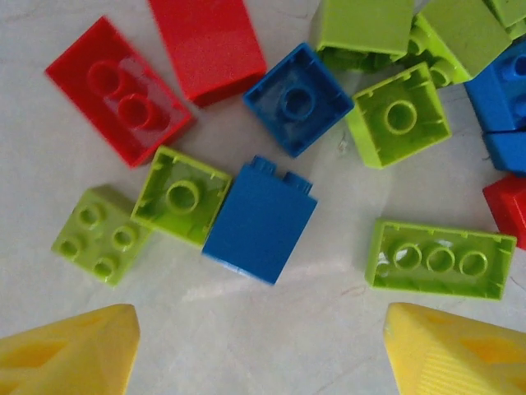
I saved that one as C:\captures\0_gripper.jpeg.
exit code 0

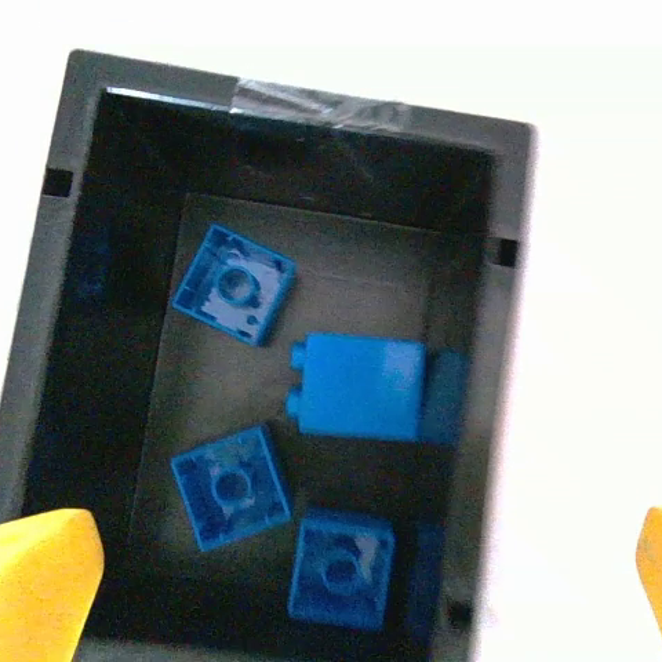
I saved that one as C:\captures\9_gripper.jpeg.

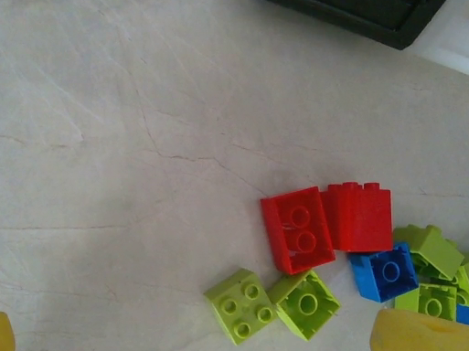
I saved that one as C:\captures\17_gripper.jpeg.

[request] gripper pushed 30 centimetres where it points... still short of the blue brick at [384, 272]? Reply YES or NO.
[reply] NO
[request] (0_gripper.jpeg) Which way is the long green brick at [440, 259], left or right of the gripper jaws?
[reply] Confirmed: right.
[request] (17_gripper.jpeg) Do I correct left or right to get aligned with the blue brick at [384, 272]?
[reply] Should be right.
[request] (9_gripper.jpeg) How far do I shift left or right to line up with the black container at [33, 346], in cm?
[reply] Roughly 7.9 centimetres left for the black container at [33, 346].
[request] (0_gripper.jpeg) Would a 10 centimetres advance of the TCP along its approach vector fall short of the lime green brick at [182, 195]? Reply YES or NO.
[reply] NO
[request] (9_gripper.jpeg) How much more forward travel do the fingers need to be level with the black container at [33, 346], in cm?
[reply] About 4.6 centimetres, forward only.
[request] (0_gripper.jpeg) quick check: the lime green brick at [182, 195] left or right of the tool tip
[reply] Hmm, left.
